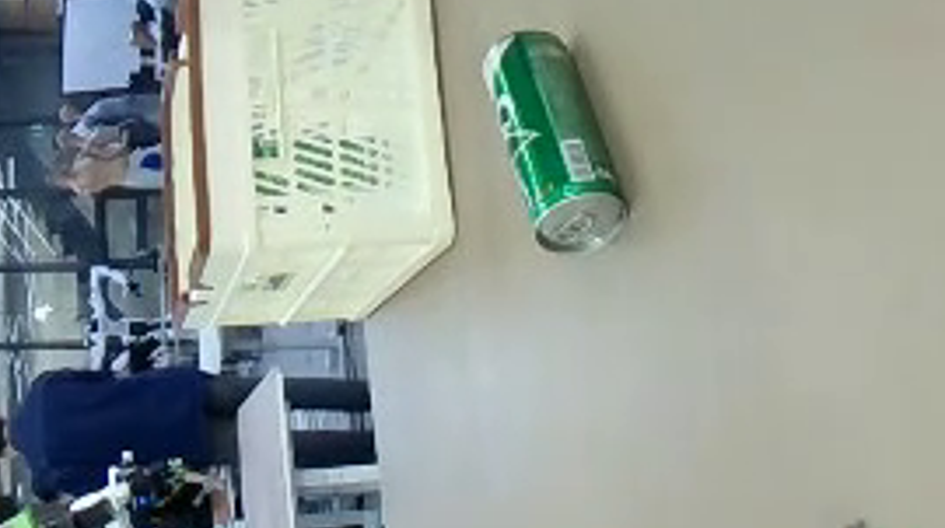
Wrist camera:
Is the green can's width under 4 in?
Yes
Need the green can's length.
5.1 in
